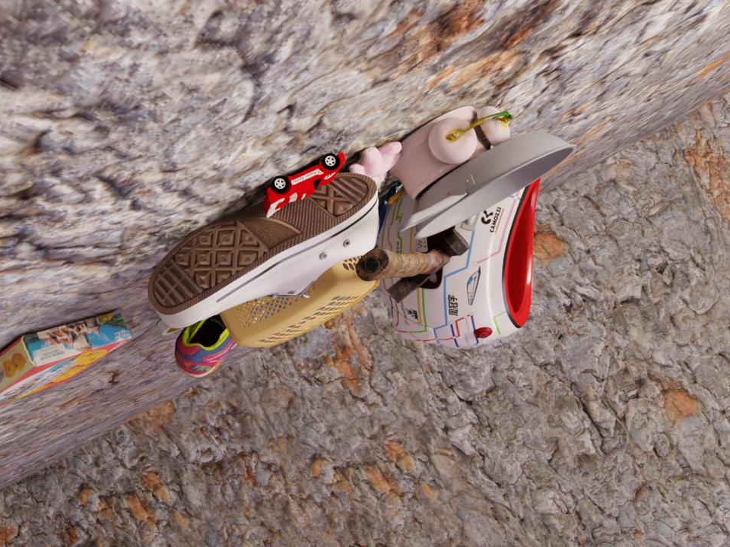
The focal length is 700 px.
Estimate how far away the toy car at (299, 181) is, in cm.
66.8
